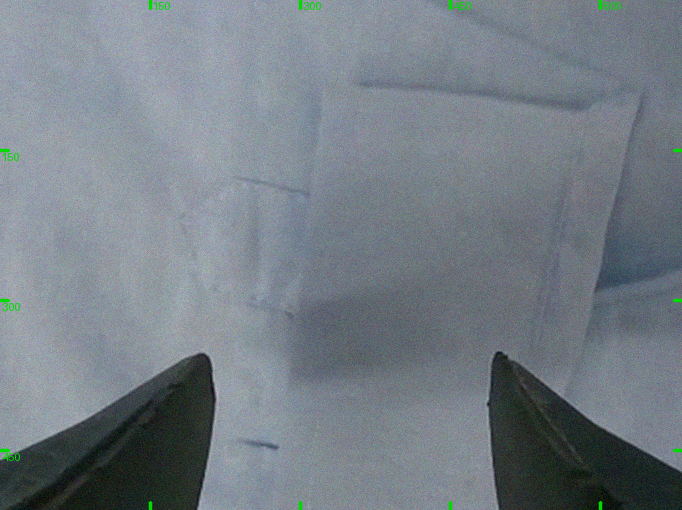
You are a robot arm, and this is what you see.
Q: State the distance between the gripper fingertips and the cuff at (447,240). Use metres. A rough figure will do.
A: About 0.06 m.
